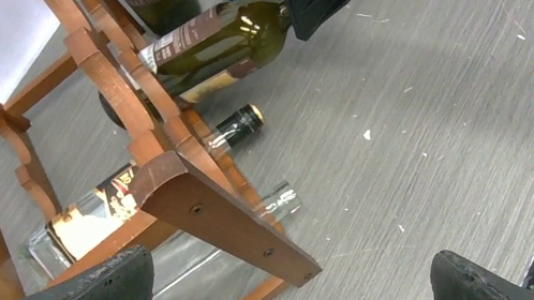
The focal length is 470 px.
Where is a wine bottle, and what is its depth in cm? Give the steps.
Position in the image: (226, 43)
Edges: (202, 12), (241, 78)
Size in the image = sqrt((241 - 202)^2 + (78 - 12)^2) = 77 px
Real size ≈ 7.1 cm
Depth = focal length * real size / size in the image = 470 * 7.1 / 77 = 43.3 cm
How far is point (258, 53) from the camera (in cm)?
45.0
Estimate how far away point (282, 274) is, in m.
0.397
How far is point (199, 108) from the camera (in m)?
0.559
